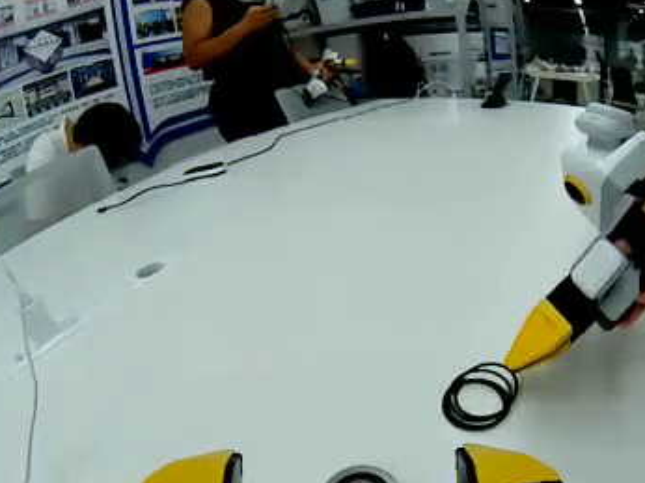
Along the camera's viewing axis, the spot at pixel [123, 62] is 190 centimetres out.
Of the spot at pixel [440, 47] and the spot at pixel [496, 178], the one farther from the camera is the spot at pixel [440, 47].
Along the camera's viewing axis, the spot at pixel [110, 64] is 184 centimetres out.
